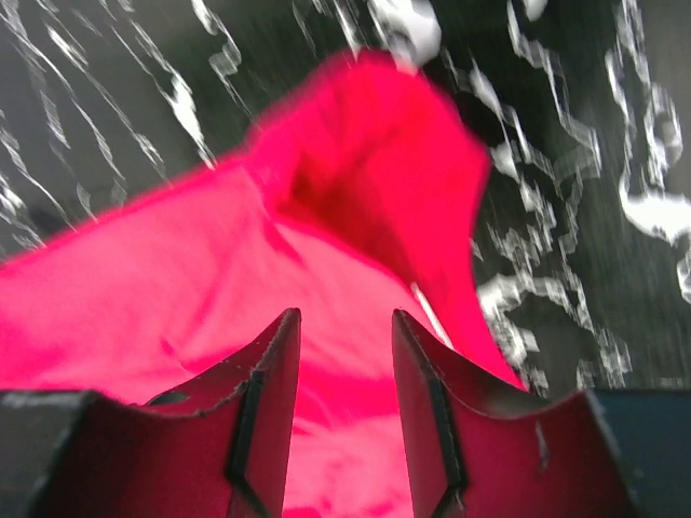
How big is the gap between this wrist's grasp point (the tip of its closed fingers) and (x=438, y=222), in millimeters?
85

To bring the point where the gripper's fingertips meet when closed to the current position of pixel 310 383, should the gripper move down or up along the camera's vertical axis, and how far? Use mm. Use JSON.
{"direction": "down", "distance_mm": 61}

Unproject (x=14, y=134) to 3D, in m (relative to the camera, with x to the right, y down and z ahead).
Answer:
(-0.224, -0.086, 0.279)

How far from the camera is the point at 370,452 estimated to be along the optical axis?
300 millimetres

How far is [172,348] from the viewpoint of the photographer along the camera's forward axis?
0.322 m

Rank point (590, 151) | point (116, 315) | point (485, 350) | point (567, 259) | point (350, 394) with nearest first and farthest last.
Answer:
point (590, 151) < point (567, 259) < point (485, 350) < point (350, 394) < point (116, 315)

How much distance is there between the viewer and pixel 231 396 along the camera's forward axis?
0.246ft

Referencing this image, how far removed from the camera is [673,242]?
0.613ft

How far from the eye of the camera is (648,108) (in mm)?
169

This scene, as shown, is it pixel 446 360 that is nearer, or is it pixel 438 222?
pixel 446 360

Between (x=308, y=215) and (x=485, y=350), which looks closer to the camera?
(x=308, y=215)

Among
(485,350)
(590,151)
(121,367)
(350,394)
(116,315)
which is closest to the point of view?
(590,151)

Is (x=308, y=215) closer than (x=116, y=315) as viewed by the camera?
Yes

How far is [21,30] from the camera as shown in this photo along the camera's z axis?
243mm

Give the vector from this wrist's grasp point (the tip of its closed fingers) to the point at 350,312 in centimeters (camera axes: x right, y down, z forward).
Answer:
(0.2, 0.9, 10.1)

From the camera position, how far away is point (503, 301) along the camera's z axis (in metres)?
0.224

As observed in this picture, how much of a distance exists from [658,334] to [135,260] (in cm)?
31.6

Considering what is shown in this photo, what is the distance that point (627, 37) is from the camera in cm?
16.1

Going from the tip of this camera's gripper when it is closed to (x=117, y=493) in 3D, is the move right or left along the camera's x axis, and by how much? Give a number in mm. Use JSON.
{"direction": "left", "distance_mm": 20}

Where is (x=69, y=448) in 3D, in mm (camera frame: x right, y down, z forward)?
(-22, 14, 32)

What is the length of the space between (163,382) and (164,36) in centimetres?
25.4

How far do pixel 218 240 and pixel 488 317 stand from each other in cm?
16.4

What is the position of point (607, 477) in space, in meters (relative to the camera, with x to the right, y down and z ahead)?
(0.019, 0.016, 0.032)

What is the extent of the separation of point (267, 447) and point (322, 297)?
0.163m

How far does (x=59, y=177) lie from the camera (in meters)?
0.283

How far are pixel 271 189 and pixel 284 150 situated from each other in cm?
1.8

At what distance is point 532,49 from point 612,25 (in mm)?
29
